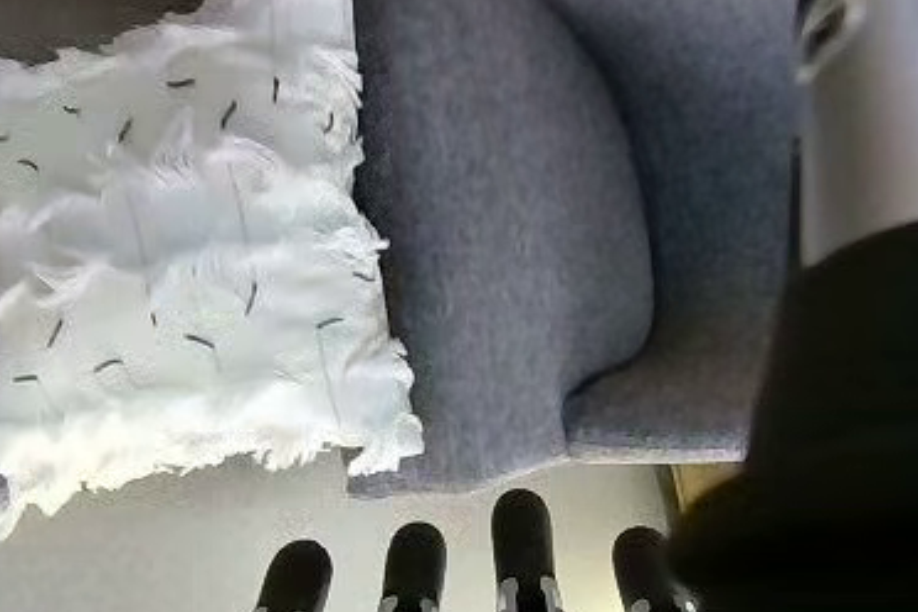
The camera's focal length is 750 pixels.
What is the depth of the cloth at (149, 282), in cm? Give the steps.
Actual size ~ 32.1 cm
Edge pixels: (108, 47), (182, 467)
Size in pixels = sqrt((182 - 108)**2 + (467 - 47)**2) = 426 px
Distance from the camera = focal length * actual size / size in pixels = 750 * 32.1 / 426 = 56.5 cm
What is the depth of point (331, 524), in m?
0.934
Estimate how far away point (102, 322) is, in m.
0.549
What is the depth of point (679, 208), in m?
1.066
